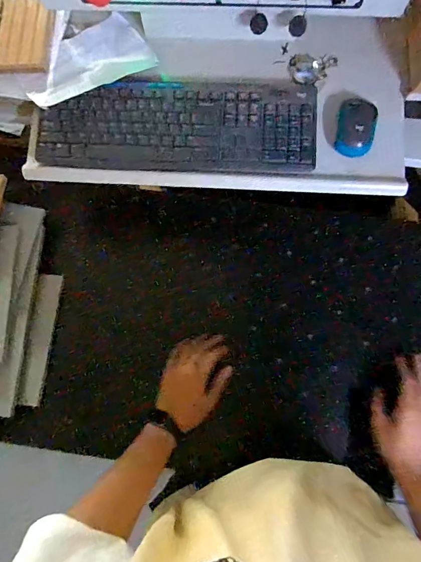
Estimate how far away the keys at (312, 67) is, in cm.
61.0
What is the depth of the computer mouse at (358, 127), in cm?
57.5
